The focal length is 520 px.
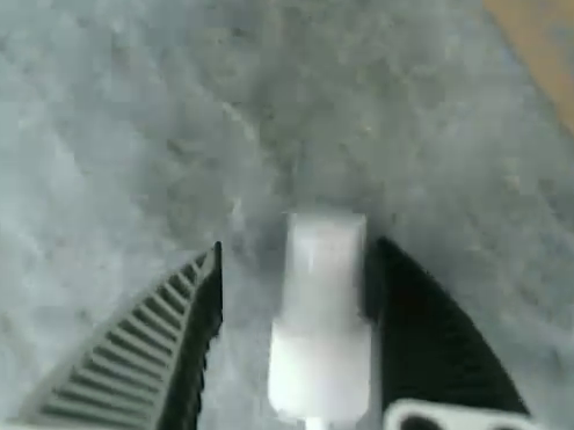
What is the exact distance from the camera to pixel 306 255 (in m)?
0.133

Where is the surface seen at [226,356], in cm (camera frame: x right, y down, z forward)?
(-1.8, 4.3, 16.1)

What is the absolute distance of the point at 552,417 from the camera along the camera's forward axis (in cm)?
15.6

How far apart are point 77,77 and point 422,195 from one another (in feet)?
0.350

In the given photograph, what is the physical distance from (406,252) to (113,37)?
0.105m

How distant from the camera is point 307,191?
153 millimetres

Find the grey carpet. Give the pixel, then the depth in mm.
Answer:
[81,90], 153 mm

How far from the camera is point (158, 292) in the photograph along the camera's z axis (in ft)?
0.364

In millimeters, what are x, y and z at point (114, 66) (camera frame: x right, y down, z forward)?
(-51, -43, 151)

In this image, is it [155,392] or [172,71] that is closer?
[155,392]

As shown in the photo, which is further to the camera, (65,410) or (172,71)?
(172,71)

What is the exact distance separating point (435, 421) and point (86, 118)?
4.96 inches

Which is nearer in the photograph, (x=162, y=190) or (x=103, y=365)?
(x=103, y=365)

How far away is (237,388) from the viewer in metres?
0.162

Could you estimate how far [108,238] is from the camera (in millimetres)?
159

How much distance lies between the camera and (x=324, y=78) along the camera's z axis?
148 mm

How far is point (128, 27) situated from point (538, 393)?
0.522 ft

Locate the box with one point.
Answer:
(557, 21)

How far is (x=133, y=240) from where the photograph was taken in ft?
0.519
